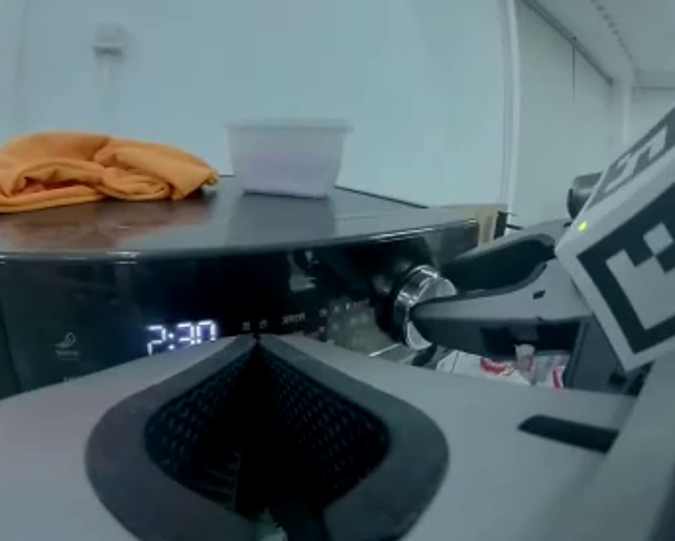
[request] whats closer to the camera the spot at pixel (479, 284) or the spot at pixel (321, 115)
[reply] spot at pixel (479, 284)
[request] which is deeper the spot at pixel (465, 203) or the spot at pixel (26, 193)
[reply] spot at pixel (465, 203)
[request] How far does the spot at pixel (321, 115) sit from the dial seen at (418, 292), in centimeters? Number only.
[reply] 89.4
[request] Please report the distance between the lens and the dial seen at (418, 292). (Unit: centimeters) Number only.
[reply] 23.2
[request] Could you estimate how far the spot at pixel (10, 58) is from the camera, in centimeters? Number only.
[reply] 34.6
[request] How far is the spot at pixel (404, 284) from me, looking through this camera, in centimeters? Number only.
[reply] 23.6
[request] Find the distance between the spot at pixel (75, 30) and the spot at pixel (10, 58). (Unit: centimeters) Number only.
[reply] 21.3
